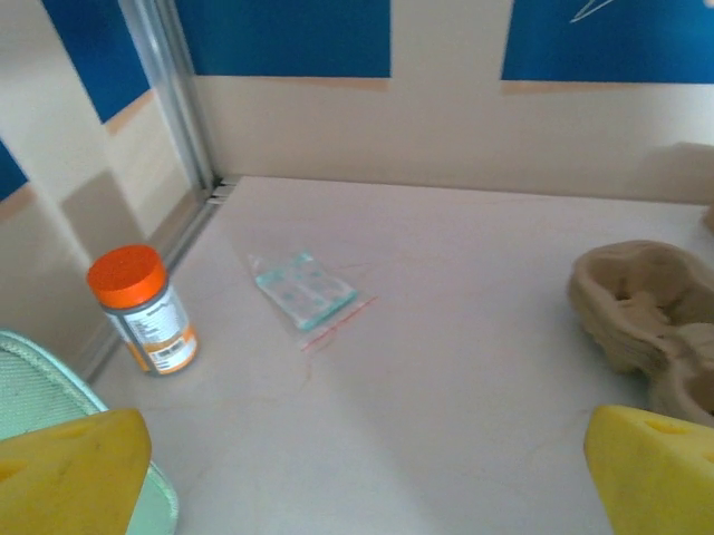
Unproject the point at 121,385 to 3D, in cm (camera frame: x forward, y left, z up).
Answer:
(37.5, 20.4, -10.2)

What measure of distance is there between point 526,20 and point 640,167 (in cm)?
23.1

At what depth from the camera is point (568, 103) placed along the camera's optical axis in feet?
1.62

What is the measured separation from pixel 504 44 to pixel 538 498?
1.421ft

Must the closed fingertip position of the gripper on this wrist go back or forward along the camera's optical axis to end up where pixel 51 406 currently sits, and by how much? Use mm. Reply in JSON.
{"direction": "forward", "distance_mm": 80}

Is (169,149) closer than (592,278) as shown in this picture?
No

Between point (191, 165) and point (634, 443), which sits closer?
point (634, 443)

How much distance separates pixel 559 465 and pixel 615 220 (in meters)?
0.32

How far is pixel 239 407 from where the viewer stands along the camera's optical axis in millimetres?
353

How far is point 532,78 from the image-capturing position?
48.4cm

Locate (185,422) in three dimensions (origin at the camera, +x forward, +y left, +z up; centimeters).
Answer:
(34.6, 13.6, -12.4)

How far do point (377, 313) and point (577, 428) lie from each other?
0.618ft

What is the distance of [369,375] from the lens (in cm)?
37.0

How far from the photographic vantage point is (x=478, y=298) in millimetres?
425

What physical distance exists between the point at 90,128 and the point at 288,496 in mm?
403

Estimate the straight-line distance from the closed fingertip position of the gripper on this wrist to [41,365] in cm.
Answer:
14.5

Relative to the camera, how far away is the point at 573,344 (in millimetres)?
380

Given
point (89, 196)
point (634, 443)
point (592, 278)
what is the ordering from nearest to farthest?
point (634, 443), point (592, 278), point (89, 196)

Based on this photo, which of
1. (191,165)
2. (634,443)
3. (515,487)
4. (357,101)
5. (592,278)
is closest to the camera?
(634,443)

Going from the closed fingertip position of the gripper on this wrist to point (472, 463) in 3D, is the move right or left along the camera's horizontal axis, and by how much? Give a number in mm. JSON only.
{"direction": "right", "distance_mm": 80}

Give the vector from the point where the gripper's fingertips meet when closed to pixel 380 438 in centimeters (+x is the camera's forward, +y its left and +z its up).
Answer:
(23.5, -1.6, -9.4)

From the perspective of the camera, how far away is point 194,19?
1.675ft

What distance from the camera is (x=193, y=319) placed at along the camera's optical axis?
426 mm

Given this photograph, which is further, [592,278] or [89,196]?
[89,196]

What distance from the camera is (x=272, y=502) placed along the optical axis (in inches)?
11.79

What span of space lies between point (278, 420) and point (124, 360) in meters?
0.16

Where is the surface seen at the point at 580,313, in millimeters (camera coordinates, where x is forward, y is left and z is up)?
(347, -177, -37)
